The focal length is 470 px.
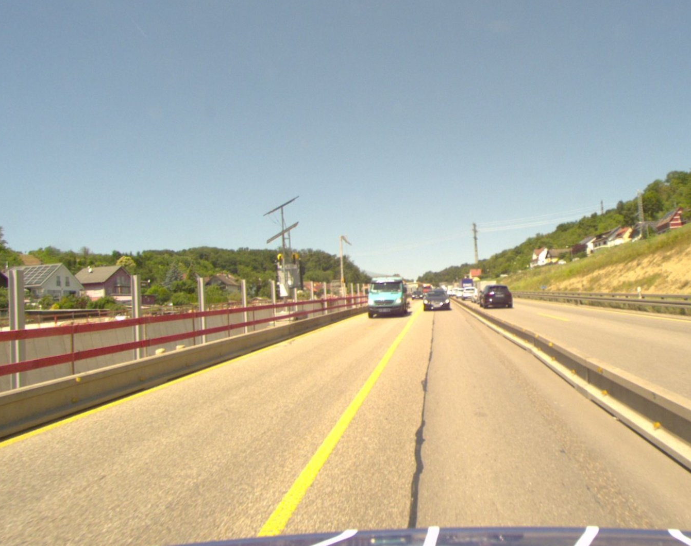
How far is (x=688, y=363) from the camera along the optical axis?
791cm

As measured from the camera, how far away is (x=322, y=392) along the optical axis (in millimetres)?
7941

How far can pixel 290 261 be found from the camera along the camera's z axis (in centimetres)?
2539

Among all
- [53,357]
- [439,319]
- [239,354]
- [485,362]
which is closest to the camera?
[485,362]

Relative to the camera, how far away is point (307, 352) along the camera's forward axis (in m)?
13.3

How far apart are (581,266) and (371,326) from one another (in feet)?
137

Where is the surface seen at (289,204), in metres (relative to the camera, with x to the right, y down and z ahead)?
(-2.53, -3.41, 24.97)

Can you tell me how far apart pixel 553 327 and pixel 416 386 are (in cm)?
1111

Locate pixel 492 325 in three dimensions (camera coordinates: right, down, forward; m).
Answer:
(5.34, 1.88, 16.06)

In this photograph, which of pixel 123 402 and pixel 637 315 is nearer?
pixel 123 402

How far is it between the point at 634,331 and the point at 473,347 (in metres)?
5.93

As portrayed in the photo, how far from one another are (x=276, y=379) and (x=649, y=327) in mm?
13076

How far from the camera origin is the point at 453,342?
44.4 ft

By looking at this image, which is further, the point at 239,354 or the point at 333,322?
the point at 333,322

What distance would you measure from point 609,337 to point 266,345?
10.1 m

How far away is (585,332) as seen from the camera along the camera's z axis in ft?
46.4

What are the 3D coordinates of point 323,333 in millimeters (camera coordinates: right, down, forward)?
(-690, 2408, 18784)

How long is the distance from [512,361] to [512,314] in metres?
15.7

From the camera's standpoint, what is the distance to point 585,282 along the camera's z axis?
44795 millimetres

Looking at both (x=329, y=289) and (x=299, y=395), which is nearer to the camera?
(x=299, y=395)

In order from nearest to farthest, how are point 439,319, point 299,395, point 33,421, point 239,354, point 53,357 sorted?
point 33,421
point 299,395
point 239,354
point 439,319
point 53,357

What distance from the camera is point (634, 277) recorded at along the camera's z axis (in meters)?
33.6

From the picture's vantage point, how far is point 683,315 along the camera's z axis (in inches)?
670
